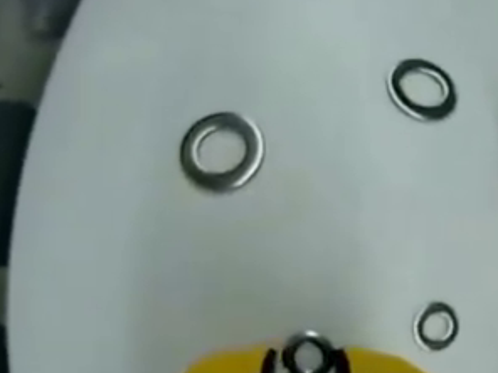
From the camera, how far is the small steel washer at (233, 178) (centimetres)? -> 14.4 centimetres
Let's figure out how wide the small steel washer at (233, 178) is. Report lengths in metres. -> 0.036 metres
